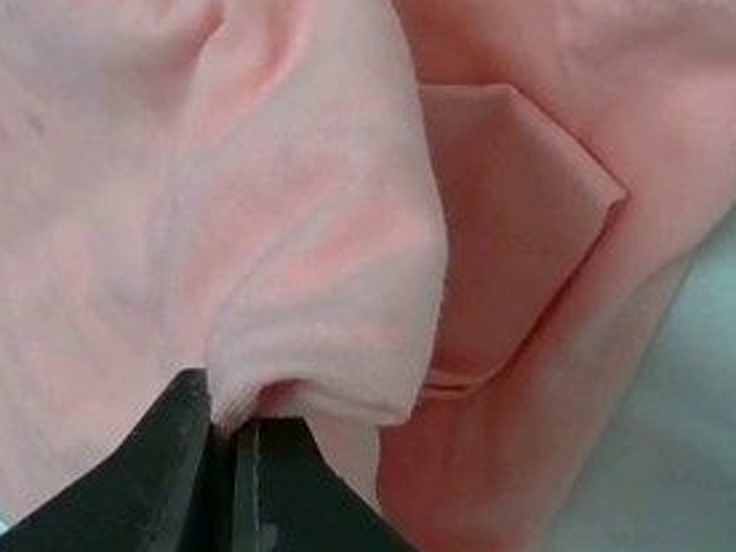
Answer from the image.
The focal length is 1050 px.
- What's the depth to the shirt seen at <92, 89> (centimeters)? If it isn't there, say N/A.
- about 21.2 cm
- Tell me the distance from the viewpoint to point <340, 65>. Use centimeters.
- about 16.7 cm
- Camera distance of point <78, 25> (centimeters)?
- about 19.7 cm
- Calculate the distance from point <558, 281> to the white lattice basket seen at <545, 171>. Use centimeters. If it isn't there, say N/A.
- N/A
